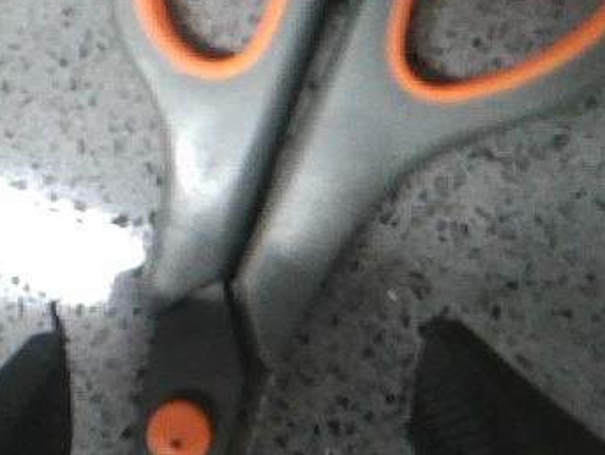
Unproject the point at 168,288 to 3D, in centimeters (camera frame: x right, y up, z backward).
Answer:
(-2.0, -0.9, -13.1)

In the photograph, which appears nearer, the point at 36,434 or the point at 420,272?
the point at 36,434

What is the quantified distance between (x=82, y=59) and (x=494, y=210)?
69 mm

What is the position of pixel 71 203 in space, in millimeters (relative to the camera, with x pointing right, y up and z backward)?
(-37, 4, -138)

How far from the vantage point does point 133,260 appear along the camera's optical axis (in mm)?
138

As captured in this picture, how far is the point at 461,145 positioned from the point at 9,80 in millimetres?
72

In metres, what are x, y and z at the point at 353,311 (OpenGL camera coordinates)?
(0.008, -0.013, -0.139)

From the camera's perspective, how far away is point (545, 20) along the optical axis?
13.2 cm

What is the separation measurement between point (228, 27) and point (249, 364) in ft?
0.172

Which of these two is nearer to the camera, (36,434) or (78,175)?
(36,434)

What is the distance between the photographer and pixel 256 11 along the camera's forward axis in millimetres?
133

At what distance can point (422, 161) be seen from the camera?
12.5 cm

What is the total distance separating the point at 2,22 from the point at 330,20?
5.3cm

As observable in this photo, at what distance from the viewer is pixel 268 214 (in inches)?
5.05

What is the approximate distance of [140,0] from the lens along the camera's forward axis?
0.124 metres

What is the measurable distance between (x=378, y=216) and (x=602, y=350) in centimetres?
4.0

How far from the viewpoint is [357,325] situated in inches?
5.48

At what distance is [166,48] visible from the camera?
0.124m

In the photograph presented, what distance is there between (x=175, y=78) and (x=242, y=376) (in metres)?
0.046

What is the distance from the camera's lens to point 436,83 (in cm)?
13.3

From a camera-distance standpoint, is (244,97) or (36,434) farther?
(244,97)
